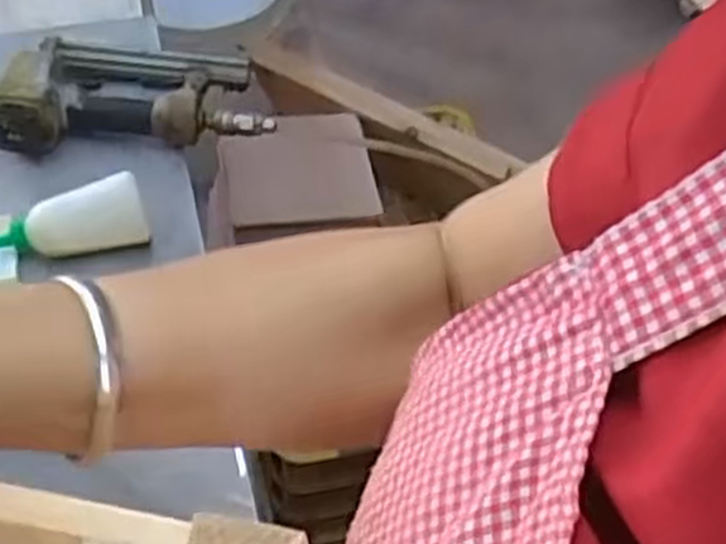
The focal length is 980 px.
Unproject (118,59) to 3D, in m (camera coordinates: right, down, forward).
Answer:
(-0.254, -0.220, 1.029)

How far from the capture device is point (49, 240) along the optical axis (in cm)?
86.7

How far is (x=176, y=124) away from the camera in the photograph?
0.947 m

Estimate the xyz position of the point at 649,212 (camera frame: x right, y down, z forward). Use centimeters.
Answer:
(6.7, -1.4, 22.9)

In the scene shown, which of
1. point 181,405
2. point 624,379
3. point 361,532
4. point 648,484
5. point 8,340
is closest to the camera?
point 648,484

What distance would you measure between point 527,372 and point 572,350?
1.4cm

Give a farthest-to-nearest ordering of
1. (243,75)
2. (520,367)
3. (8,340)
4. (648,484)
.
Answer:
(243,75), (8,340), (520,367), (648,484)

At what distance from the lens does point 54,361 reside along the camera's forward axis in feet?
1.012

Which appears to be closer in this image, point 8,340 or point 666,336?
point 666,336

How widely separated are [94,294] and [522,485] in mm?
169

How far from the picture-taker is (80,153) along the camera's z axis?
93.7cm

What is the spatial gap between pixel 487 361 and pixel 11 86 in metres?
0.767

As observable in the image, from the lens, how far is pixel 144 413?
0.333 meters

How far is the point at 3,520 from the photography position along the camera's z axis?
254mm

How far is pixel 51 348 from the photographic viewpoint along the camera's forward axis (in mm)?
307

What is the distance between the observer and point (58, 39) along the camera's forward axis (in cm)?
102.2

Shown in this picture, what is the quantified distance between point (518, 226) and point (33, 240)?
0.620 meters

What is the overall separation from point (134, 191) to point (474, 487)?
27.24 inches

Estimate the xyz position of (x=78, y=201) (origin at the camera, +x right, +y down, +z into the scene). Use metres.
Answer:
(-0.249, -0.062, 0.871)

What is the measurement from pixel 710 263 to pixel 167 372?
189mm

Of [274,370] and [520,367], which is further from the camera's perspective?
[274,370]

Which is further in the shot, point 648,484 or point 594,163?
point 594,163

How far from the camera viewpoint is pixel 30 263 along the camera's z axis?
0.881 meters
